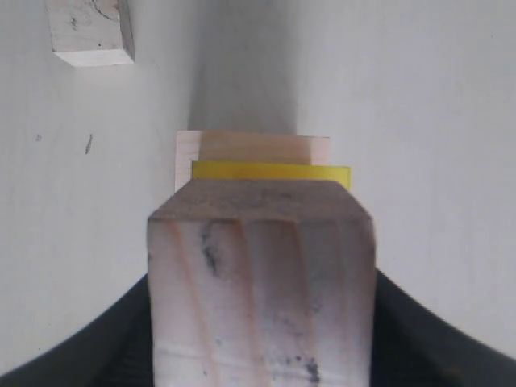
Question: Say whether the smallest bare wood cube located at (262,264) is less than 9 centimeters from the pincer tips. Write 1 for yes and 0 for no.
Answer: 1

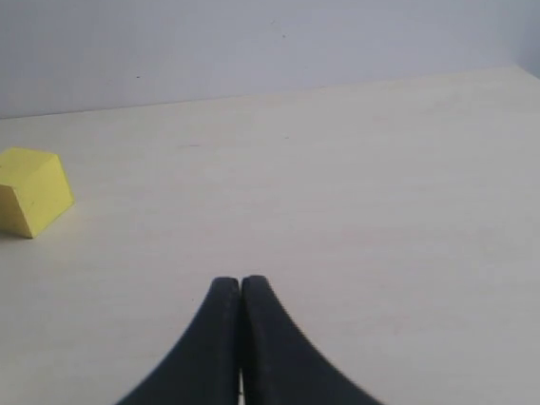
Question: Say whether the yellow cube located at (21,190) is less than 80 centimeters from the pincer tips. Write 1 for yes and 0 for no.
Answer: 1

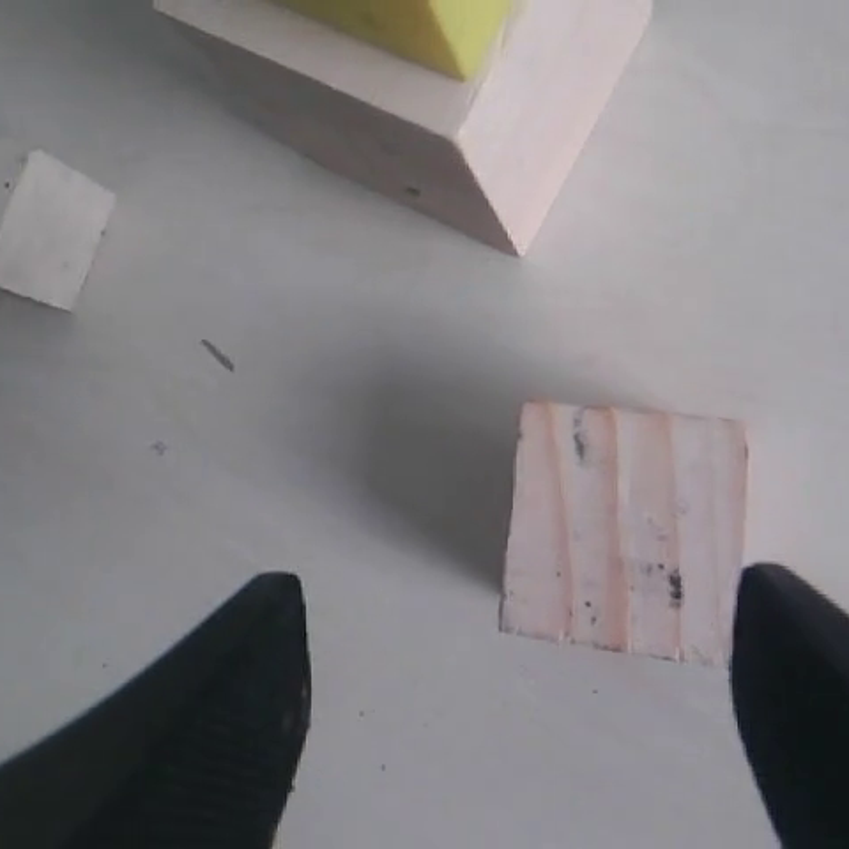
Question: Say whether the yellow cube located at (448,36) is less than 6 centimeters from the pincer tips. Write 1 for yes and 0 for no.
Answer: 0

